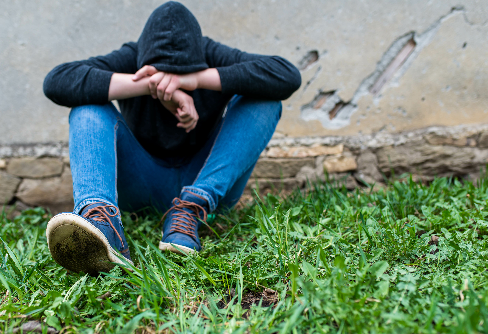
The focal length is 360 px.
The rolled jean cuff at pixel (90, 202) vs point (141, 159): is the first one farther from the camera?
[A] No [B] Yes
A
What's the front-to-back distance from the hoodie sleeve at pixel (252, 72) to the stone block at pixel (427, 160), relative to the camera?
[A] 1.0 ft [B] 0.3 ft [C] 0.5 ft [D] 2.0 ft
D
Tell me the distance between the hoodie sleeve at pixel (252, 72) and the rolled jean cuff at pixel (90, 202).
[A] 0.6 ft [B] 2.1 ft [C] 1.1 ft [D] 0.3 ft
B
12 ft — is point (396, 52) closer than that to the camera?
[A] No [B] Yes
B
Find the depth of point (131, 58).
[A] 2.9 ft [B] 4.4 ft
B
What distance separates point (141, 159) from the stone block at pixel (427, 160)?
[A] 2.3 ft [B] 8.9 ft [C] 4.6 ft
C
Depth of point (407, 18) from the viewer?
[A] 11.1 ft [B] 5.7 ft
B
